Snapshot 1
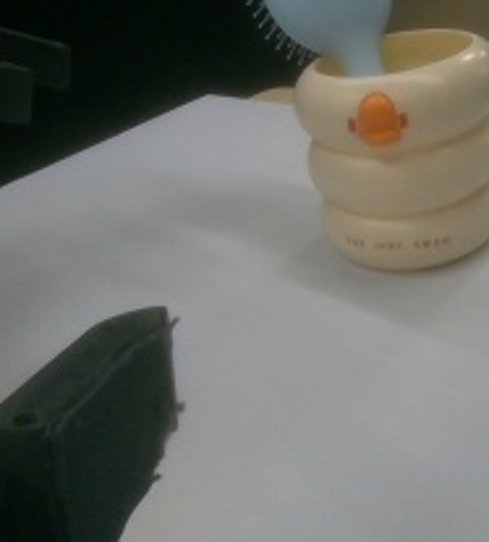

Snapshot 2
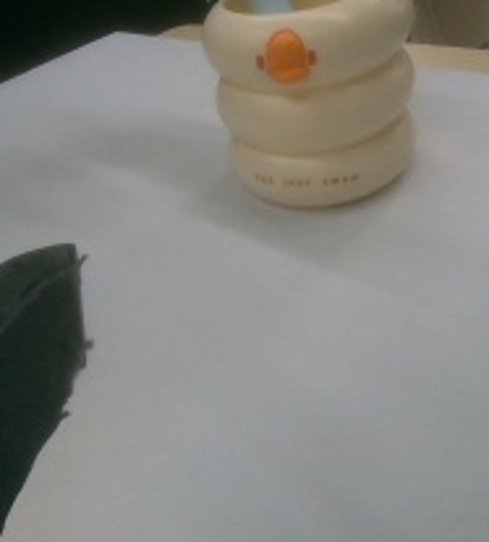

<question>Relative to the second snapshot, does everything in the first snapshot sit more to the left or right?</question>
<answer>Right.</answer>
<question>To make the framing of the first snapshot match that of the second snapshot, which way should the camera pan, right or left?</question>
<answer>Right.</answer>
